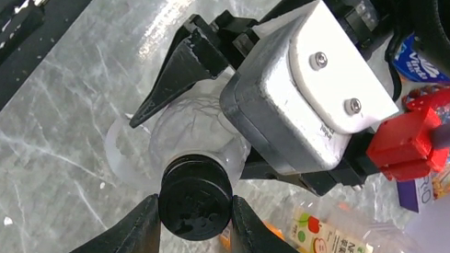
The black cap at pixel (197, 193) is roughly 3 centimeters across.
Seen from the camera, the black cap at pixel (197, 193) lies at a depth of 14 centimeters.
